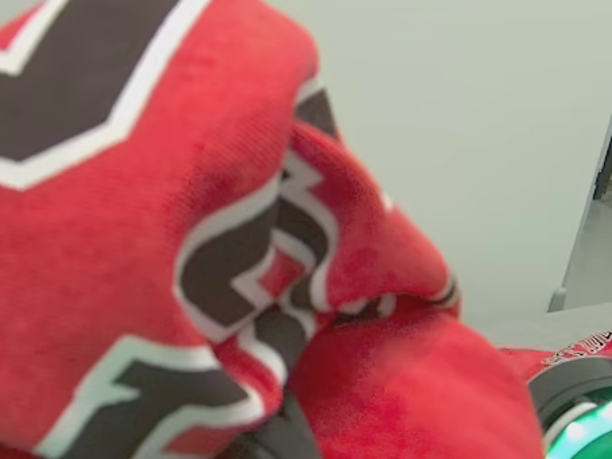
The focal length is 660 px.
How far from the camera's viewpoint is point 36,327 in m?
0.06

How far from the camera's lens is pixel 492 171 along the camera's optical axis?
1301mm

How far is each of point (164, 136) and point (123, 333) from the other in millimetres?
19

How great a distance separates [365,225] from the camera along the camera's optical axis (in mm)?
90

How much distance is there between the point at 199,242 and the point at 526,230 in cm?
142.6

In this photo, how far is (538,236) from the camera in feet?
4.78

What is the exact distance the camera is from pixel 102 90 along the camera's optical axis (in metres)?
0.07

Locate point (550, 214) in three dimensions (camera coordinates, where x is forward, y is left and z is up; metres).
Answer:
(1.462, -0.480, 0.021)

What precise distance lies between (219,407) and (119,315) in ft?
0.05

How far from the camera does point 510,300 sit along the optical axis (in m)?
1.45

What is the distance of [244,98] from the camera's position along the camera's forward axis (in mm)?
71

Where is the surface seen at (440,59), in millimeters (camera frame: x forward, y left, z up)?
(1140, -201, 258)

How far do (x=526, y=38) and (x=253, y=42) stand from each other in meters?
1.27

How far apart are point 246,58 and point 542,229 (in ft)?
4.80

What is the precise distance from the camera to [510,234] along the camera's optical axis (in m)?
1.39

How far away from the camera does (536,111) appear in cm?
133.4

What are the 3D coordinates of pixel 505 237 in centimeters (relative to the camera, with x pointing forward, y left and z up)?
(138.2, -37.5, -2.2)
